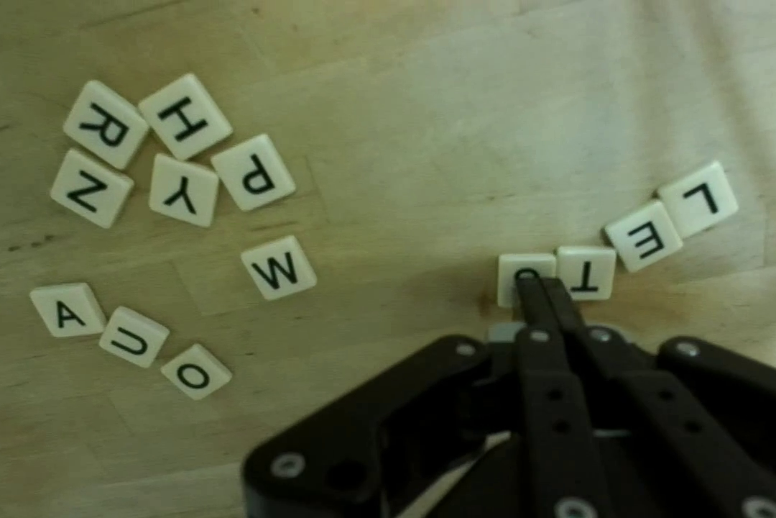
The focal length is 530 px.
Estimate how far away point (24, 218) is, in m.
0.168
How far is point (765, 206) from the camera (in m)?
0.164
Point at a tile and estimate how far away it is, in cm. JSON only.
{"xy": [90, 189], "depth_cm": 15.8}
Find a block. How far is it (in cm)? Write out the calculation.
Pixel: (179, 110)
Edge pixels: (158, 136), (213, 99)
Size in the image = sqrt((213 - 158)^2 + (136 - 99)^2) = 66 px
True size: about 2.0 cm
Depth = focal length * true size / size in the image = 530 * 2.0 / 66 = 16.1 cm
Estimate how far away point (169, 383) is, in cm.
20.0
